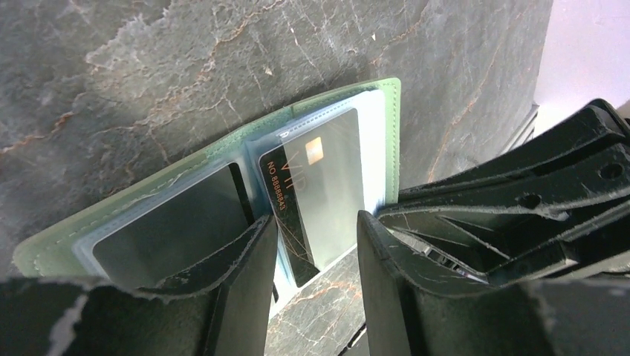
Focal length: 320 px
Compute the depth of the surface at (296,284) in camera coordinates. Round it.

About 17 cm.

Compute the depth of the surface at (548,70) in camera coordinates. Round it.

About 49 cm.

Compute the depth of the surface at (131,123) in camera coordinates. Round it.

About 10 cm.

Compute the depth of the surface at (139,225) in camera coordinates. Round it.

About 10 cm.

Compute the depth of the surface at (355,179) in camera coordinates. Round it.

About 17 cm.

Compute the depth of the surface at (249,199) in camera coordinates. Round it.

About 13 cm.

